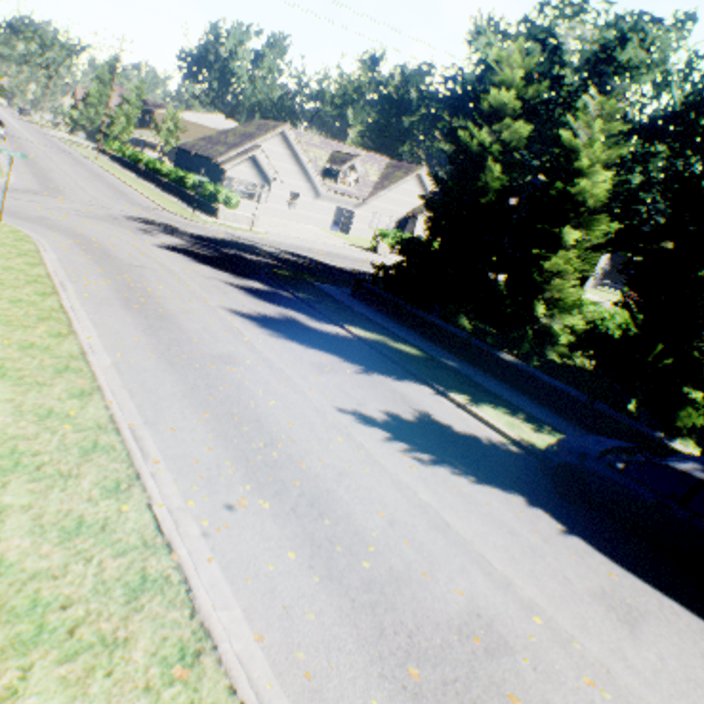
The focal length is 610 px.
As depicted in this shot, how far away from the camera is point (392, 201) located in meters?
56.5

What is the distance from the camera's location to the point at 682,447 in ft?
50.2

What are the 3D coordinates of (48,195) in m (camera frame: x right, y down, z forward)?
(-14.89, -7.66, 27.75)

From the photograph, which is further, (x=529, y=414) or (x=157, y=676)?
(x=529, y=414)

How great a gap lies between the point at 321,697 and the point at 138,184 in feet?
146

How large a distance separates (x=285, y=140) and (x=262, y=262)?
2483cm

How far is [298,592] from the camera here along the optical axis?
7353 mm

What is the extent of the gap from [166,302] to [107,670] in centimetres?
1234

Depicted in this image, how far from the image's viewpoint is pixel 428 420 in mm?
14166

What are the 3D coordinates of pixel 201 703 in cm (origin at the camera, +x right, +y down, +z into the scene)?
(-130, 289, 546)

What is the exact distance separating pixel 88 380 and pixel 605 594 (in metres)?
8.58

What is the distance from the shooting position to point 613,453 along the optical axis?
39.9ft

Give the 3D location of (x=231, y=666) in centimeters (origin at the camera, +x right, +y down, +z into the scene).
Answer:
(-113, 281, 591)

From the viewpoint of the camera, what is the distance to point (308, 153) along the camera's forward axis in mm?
52897

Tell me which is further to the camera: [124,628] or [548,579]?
[548,579]

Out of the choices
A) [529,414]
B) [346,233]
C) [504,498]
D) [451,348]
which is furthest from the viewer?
[346,233]

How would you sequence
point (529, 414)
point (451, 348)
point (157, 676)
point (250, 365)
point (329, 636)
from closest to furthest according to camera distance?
point (157, 676)
point (329, 636)
point (250, 365)
point (529, 414)
point (451, 348)

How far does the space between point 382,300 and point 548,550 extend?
14599 millimetres

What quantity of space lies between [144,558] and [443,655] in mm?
3394

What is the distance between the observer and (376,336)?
1980 centimetres

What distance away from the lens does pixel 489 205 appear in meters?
21.7

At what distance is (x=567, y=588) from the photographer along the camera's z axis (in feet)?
30.9

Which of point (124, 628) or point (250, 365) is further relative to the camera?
point (250, 365)
